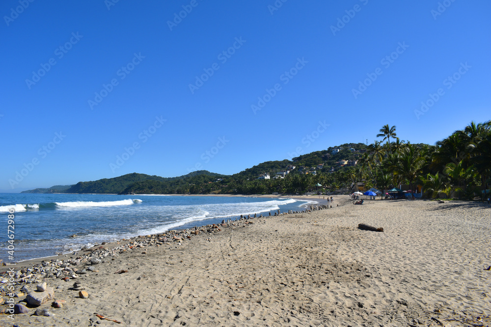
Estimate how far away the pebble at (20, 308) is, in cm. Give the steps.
Edge pixels: (13, 309), (28, 309)
Real size ~ 24.7 cm
Size in the image = 28 - 13 = 15 px
Focal length ~ 260 px
Depth = focal length * real size / size in the image = 260 * 24.7 / 15 = 428.1 cm
